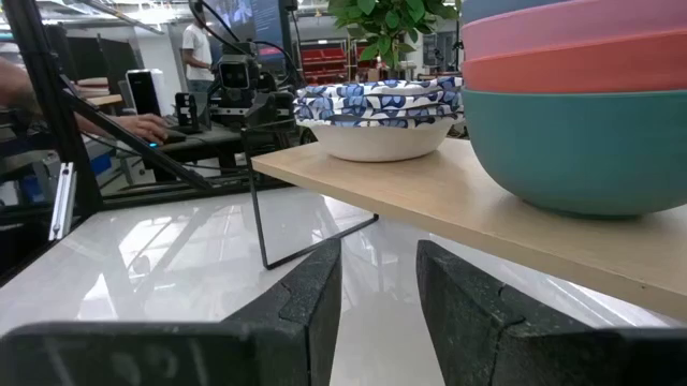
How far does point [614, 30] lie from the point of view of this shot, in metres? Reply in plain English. Seen from the camera, point [614, 30] lies at a depth of 0.128 metres.
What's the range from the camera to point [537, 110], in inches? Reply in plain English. In this image, the depth of point [537, 110] is roughly 6.3 inches.
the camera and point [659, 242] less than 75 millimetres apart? no
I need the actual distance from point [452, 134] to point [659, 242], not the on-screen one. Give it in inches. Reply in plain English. distance from point [452, 134] to point [659, 242] is roughly 10.4 inches
